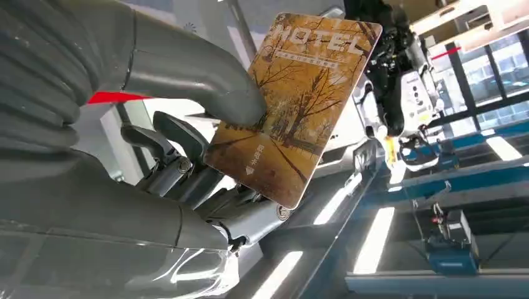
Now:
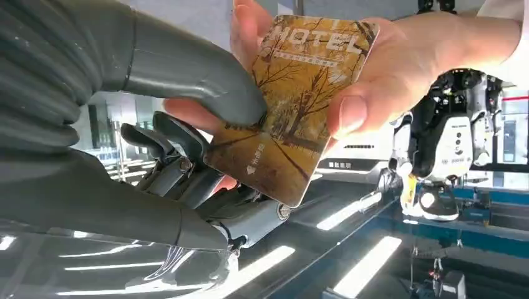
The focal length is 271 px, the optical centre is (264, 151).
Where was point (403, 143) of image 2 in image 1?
[372, 110]
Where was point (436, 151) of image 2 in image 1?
[401, 108]
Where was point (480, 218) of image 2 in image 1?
[451, 164]
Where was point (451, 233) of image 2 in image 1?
[433, 186]
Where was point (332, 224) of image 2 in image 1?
[328, 216]
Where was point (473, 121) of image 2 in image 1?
[420, 74]
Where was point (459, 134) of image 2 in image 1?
[415, 88]
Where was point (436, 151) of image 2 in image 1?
[402, 107]
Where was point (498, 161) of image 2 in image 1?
[444, 115]
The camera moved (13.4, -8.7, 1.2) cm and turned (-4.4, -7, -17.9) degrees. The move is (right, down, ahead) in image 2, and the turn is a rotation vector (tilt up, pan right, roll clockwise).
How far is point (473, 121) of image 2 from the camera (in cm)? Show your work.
In image 1: (420, 74)
Lens distortion: small
With the camera's turn undone = (420, 74) rotated by (4.4, 7, 17.9) degrees = (493, 107)
Shift in x = 493 - 473 = 20 px
Pixels from centre = 493 - 264 = 229 px
Depth = (focal length * move right - pixels from centre * move ahead) / shift = (271 * 13.4 - 229 * 1.2) / 20 = (3631.4 - 274.8) / 20 = 3356.6 / 20 = 167.8 cm
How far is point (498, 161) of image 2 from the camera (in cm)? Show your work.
In image 1: (444, 115)
Lens distortion: small
With the camera's turn undone = (444, 115) rotated by (4.4, 7, 17.9) degrees = (503, 158)
Shift in x = 503 - 498 = 5 px, too small to triangulate
Depth ~ 630.7 cm
